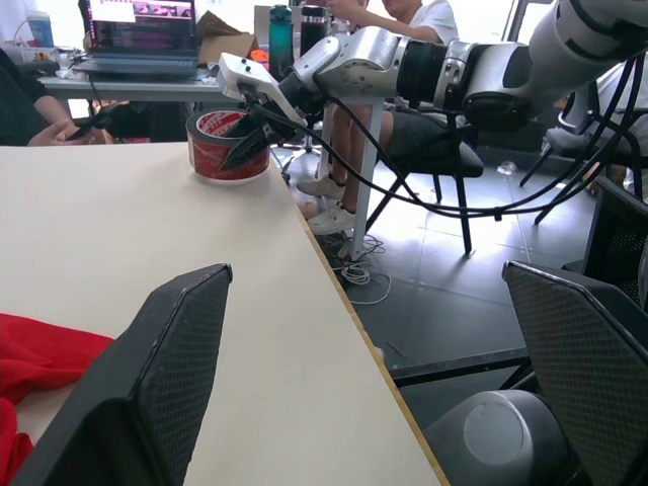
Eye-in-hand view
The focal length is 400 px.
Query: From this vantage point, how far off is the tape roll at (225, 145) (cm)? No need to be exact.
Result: 48 centimetres
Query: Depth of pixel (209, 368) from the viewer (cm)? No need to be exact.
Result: 8 centimetres
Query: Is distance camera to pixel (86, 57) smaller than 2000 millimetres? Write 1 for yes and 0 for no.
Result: 1
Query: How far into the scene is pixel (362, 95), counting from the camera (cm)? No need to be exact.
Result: 44 centimetres
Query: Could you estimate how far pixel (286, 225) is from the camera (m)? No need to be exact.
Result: 0.43 metres
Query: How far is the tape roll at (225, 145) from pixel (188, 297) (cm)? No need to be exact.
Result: 43 centimetres
